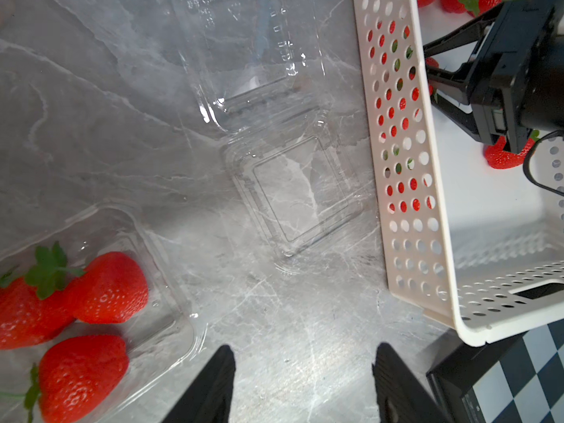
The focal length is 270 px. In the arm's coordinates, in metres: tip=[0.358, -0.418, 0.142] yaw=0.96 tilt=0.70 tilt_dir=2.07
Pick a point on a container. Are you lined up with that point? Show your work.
Container: at (164, 303)
Where the gripper would land, going straight down: (253, 298)
Error right in the image ≈ -0.062 m
Error up in the image ≈ 0.001 m
Image right, in the arm's axes = (cos(yaw), sin(yaw)) = (cos(0.96), sin(0.96)) = (0.574, 0.819)
Image up, in the arm's axes = (-sin(yaw), cos(yaw)) = (-0.819, 0.574)
Move = error right × image right + error up × image up = -0.062 × (0.574, 0.819) + 0.001 × (-0.819, 0.574) = (-0.036, -0.050) m
Target = tip + move = (0.358, -0.418) + (-0.036, -0.050) = (0.322, -0.468) m
Distance to move = √((-0.036)² + (-0.050)²) = 0.062 m
Lined up (within 0.02 m)? 0.062 ≥ 0.02, so no
